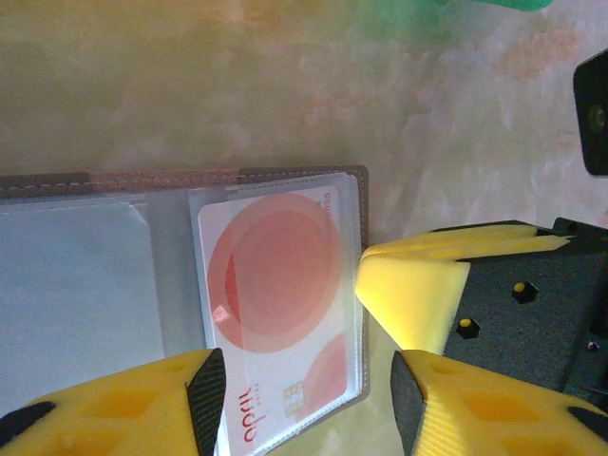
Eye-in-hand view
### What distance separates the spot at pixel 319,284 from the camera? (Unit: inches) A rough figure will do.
Looks like 5 in.

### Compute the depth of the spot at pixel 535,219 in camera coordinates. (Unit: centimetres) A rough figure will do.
Its depth is about 28 cm.

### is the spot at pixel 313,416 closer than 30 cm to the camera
yes

